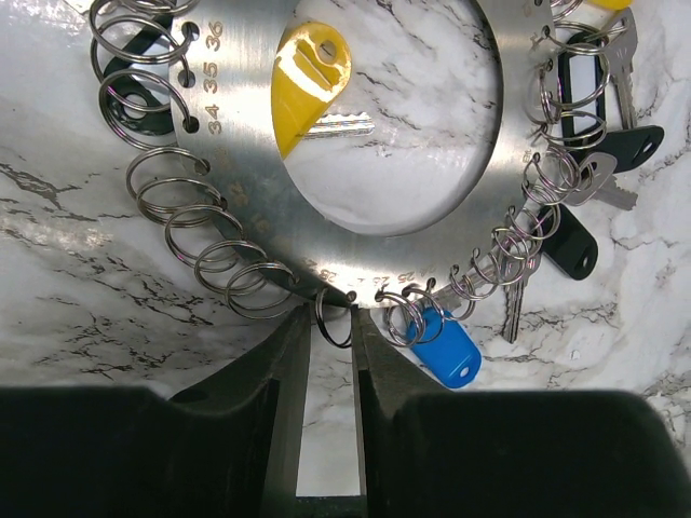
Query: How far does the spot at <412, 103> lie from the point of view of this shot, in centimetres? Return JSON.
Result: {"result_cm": 14.5}
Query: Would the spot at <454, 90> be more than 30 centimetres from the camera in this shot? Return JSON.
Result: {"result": false}
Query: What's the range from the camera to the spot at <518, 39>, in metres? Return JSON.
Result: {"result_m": 0.148}
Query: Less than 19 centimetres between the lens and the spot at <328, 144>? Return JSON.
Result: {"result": true}
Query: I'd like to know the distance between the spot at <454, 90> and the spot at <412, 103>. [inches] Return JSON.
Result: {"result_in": 0.7}
